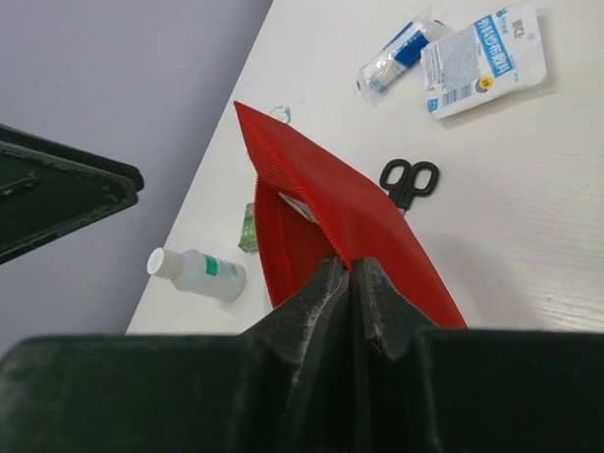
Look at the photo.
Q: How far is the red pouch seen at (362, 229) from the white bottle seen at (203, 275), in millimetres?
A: about 333 millimetres
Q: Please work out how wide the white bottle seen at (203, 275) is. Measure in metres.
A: about 0.041 metres
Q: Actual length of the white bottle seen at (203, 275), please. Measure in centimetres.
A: about 10.4 centimetres
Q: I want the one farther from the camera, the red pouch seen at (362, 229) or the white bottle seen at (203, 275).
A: the white bottle
